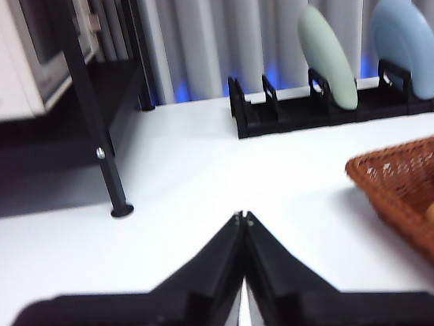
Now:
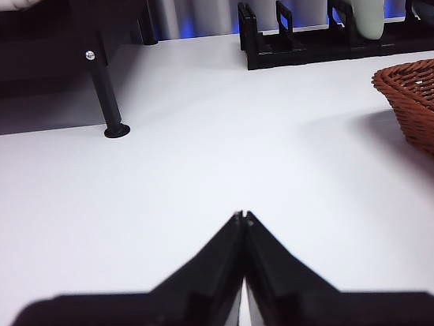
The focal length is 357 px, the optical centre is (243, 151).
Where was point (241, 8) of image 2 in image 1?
[231, 83]
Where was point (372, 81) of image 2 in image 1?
[346, 169]
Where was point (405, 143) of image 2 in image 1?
[378, 219]
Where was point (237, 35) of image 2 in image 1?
[227, 100]
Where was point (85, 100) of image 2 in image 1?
[91, 178]
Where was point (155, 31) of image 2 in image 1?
[152, 96]
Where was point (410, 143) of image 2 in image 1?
[381, 219]
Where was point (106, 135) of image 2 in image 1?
[112, 215]
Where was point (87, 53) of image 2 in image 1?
[98, 151]
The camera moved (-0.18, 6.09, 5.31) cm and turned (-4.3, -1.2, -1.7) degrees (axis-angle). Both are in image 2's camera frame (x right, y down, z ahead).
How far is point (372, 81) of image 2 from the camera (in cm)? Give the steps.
Match in image 1: (346, 169)
Lens distortion: small
With the camera's turn undone = (346, 169) rotated by (4.3, 1.2, 1.7) degrees = (354, 145)
Disparity in y = 145 − 81 = 64 px
Pixels from centre = 145 − 151 = -6 px
Depth = (focal length × move down − pixels from centre × move ahead) / disparity = (357 × 6.09 − (-6) × 5.31) / 64 = (2174.13 − (-31.86)) / 64 = 2205.99 / 64 = 34.5 cm
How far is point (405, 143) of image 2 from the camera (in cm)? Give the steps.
Match in image 1: (378, 219)
Lens distortion: small
With the camera's turn undone = (378, 219) rotated by (4.3, 1.2, 1.7) degrees = (383, 196)
Disparity in y = 196 − 143 = 53 px
Pixels from centre = 196 − 151 = 45 px
Depth = (focal length × move down − pixels from centre × move ahead) / disparity = (357 × 6.09 − 45 × 5.31) / 53 = (2174.13 − 238.95) / 53 = 1935.18 / 53 = 36.5 cm
